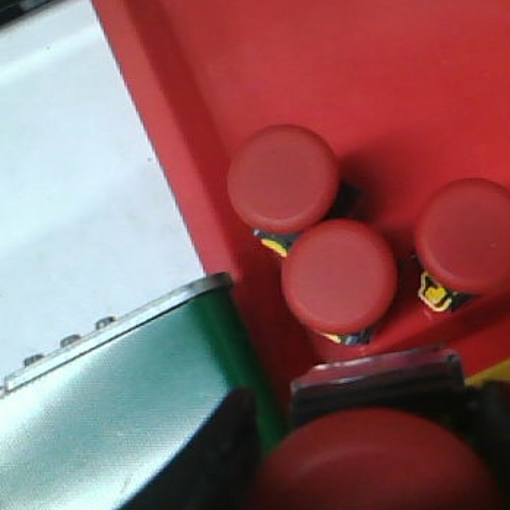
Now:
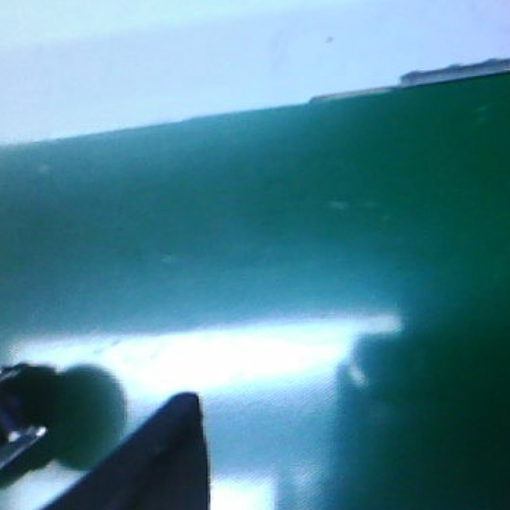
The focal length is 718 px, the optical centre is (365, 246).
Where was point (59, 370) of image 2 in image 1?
out of view
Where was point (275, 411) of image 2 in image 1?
out of view
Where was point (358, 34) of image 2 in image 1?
[27, 275]
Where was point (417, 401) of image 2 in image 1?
out of view
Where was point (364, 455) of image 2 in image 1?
out of view
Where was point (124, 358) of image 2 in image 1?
out of view
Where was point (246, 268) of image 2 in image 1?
out of view
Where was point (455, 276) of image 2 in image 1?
out of view
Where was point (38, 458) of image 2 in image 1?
out of view
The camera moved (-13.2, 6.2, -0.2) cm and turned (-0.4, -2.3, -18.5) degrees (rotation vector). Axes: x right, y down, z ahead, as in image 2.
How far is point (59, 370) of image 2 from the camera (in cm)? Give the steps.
In image 1: out of view, so can't triangulate
Depth ≈ 24.6 cm
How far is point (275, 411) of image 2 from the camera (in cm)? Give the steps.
In image 1: out of view, so can't triangulate
Depth ≈ 23.9 cm
